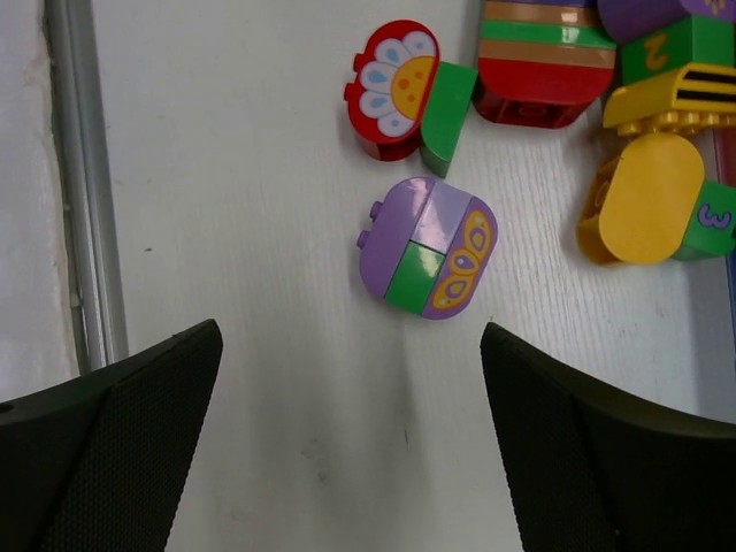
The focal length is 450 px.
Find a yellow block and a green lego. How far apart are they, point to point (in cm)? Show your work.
Yellow block: pixel (642, 198), depth ≈ 20.8 cm
Green lego: pixel (698, 39), depth ≈ 18.7 cm
Gap across the image ≈ 6.3 cm
Depth gap = 20.8 - 18.7 = 2.1 cm
Distance = √(gap across the image² + depth gap²) = √(6.3² + 2.1²) = 6.6 cm
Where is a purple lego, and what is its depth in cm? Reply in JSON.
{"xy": [629, 20], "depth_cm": 19.9}
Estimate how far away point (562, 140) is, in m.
0.243
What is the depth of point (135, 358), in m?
0.108
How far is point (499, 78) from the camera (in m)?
0.217
